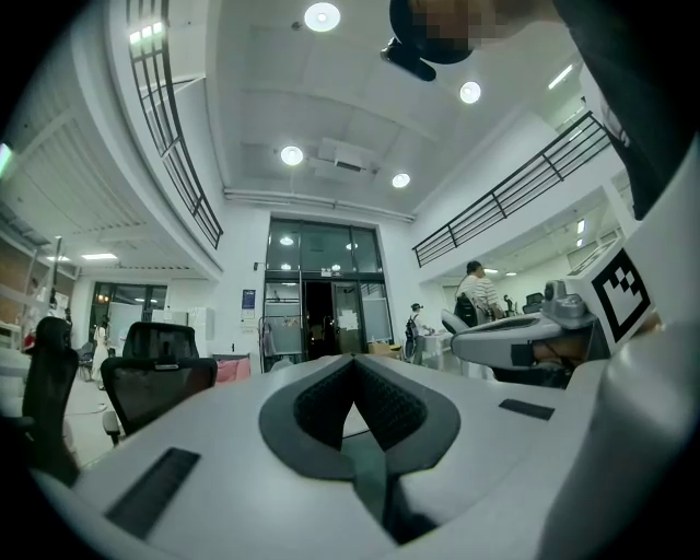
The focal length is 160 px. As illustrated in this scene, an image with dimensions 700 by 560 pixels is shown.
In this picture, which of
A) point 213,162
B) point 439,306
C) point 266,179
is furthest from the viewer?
point 439,306

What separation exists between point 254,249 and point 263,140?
9.898 ft

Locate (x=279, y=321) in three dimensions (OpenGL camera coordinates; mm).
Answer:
(-1730, -1075, -3752)

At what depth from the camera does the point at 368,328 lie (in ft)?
15.362

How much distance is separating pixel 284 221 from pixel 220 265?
239.9cm

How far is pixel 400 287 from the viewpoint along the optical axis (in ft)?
17.068

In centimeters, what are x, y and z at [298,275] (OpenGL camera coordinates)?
(-144.3, 5.0, -439.7)

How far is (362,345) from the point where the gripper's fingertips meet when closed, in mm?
4770

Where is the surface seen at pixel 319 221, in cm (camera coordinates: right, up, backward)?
(-101.2, 182.7, -521.8)

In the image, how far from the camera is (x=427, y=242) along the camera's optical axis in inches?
209.67

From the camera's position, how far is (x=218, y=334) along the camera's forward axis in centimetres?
298.2

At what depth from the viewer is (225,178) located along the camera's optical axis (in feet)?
10.929

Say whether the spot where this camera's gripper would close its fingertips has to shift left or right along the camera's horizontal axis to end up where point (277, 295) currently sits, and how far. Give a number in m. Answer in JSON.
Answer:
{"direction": "left", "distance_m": 1.916}

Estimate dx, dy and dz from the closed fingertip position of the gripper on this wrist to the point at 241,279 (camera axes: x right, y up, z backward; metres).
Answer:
(-2.653, -0.009, -3.450)

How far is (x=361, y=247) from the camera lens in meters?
5.597

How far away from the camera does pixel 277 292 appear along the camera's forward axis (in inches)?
160.94

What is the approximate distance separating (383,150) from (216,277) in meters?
5.611

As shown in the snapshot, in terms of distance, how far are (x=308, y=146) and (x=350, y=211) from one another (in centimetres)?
241.8

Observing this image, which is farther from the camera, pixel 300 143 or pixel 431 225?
pixel 431 225

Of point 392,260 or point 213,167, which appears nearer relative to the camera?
point 213,167

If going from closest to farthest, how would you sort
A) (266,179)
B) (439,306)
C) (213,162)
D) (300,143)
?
(213,162)
(300,143)
(266,179)
(439,306)

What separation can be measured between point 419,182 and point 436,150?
1.289 m

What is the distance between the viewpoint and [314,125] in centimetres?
328.9

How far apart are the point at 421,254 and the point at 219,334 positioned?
637.7cm

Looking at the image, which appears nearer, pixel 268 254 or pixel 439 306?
pixel 268 254

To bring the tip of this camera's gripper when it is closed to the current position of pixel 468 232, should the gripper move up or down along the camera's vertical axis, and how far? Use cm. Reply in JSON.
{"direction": "up", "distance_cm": 125.6}

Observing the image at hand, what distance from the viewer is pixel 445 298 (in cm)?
582.3
